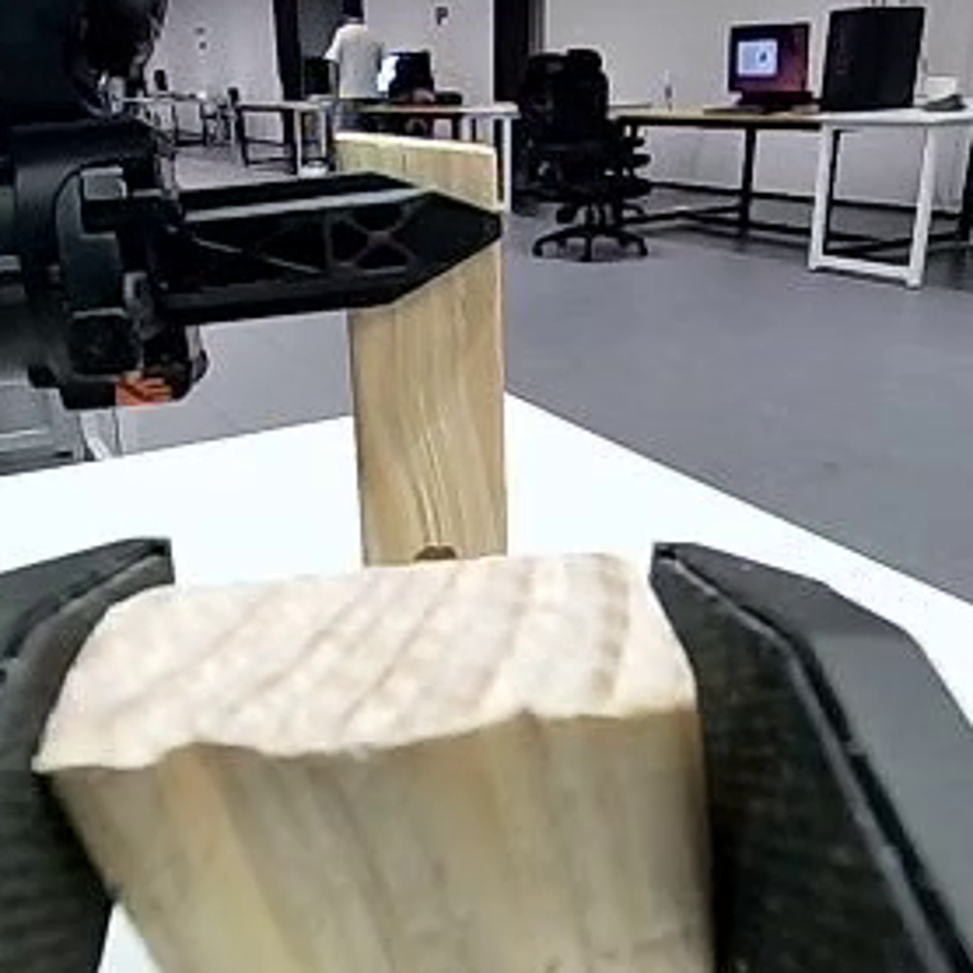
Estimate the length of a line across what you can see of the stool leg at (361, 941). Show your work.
True span ~ 4.2 cm
Edges: (154, 965), (703, 903)
Span in pixels = sqrt((703 - 154)**2 + (965 - 903)**2) = 552 px
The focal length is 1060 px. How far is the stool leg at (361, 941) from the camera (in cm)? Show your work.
Depth = focal length * true span / span in pixels = 1060 * 4.2 / 552 = 8.1 cm
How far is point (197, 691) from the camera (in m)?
0.077
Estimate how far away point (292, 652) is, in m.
0.080
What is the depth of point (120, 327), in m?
0.222
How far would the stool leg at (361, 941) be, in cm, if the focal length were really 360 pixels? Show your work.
Depth = focal length * true span / span in pixels = 360 * 4.2 / 552 = 2.7 cm
